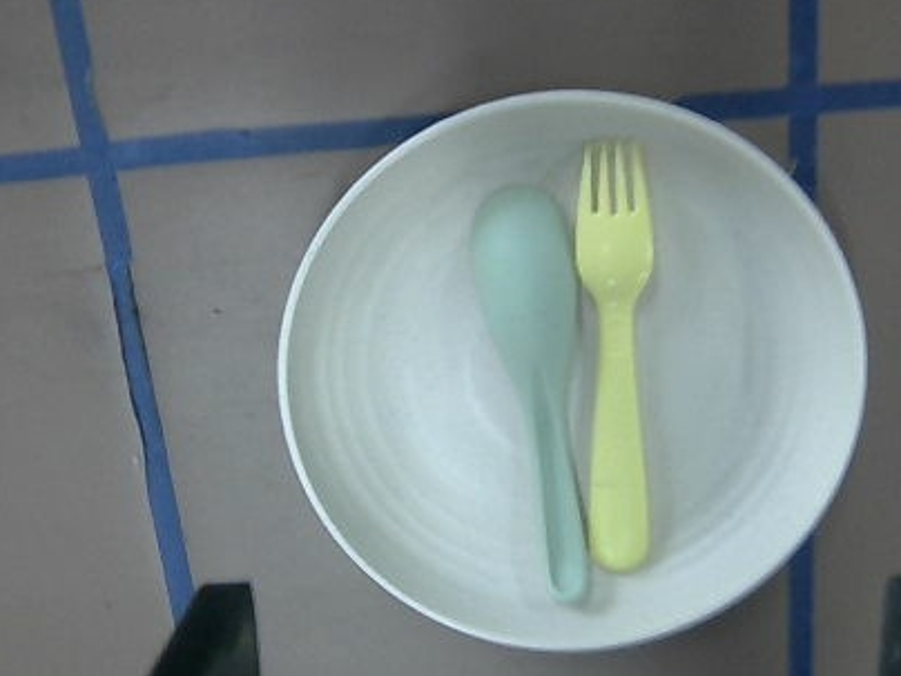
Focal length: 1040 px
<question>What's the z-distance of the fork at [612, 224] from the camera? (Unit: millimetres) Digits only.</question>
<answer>347</answer>
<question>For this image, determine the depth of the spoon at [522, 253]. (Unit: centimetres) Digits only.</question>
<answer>34.9</answer>
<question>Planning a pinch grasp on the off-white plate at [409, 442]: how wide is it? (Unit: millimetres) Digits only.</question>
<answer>195</answer>
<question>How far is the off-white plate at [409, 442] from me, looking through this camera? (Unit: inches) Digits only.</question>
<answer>15.0</answer>
